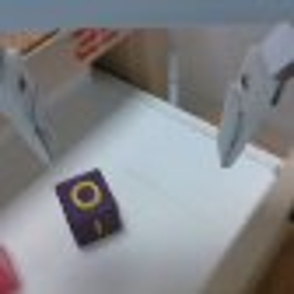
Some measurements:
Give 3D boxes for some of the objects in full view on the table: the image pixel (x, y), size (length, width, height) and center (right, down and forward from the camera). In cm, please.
purple cube: [89, 204]; [3.8, 3.5, 3.6]; [-4.2, 4.5, 27.1] cm

